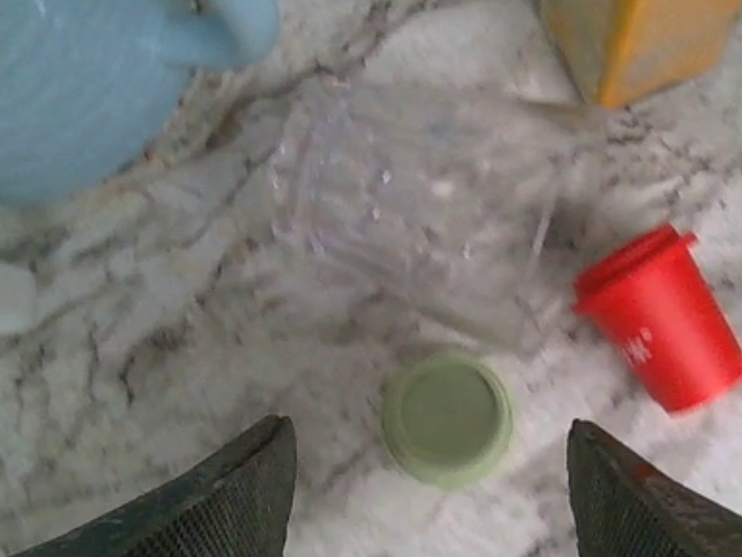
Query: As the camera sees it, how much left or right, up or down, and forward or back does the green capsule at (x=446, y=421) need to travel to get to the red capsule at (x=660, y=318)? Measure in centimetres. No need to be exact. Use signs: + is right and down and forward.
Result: [5, -2, 1]
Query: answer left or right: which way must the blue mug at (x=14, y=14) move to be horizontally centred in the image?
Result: right
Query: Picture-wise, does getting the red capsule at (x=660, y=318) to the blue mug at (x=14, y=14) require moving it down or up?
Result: up
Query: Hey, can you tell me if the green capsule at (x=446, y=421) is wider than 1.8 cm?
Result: Yes
